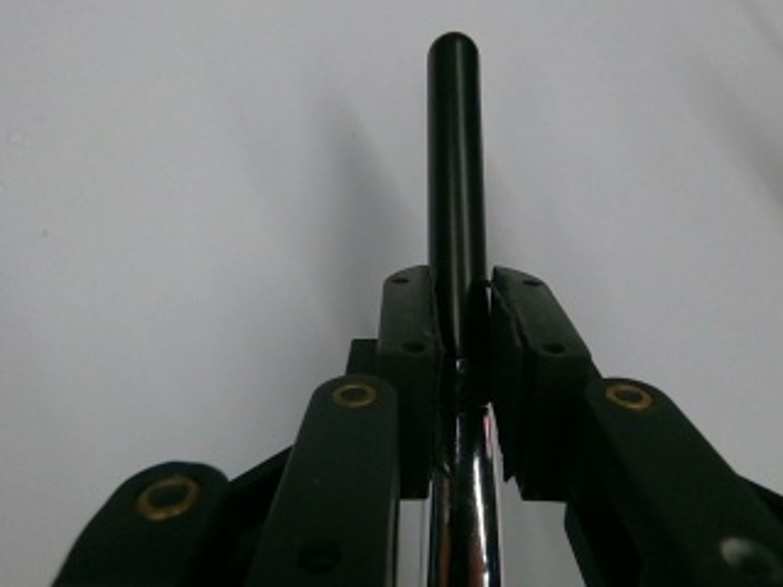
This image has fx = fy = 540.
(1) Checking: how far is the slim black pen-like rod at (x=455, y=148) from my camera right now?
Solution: 9.5 cm
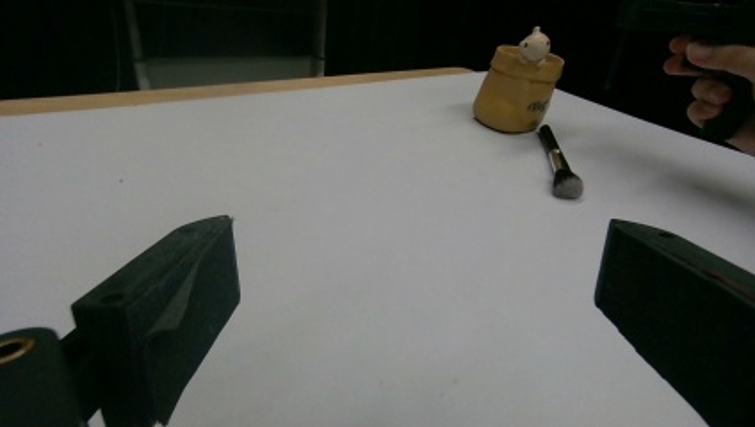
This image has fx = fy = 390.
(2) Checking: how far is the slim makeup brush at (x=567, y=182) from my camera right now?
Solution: 31.7 cm
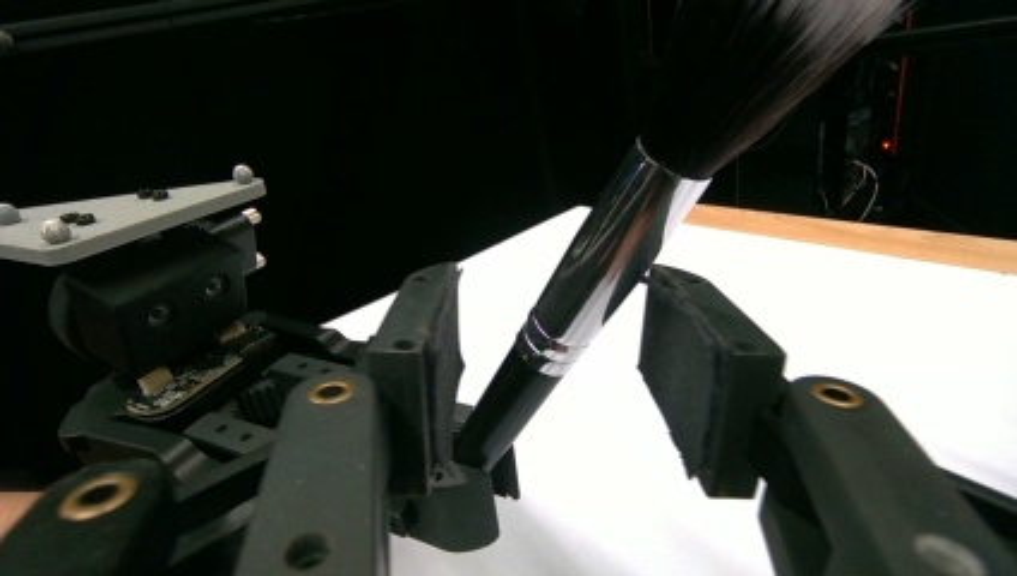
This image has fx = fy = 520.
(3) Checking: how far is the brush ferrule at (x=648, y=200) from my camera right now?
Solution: 7.6 cm
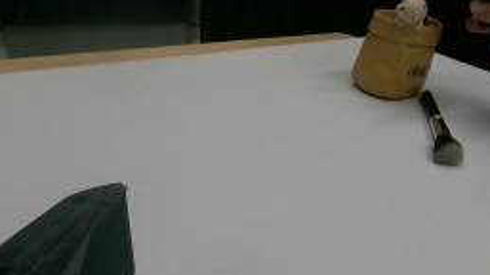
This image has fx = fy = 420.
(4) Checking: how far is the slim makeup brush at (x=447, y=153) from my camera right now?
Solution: 33.2 cm
